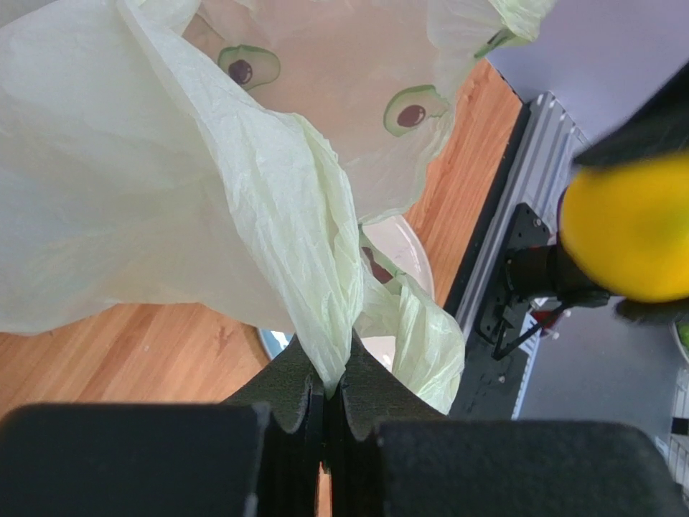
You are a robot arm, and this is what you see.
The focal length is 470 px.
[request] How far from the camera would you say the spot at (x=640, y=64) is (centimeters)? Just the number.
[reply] 65.1
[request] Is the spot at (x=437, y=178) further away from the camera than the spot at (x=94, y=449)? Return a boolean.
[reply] true
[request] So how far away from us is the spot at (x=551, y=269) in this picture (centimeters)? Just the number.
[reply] 54.3
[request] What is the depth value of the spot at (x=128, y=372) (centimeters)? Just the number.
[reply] 33.6
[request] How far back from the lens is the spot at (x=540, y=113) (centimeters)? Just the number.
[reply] 70.6
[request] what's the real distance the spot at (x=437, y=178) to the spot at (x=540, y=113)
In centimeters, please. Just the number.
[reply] 26.9
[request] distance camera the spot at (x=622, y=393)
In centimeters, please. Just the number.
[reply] 71.6
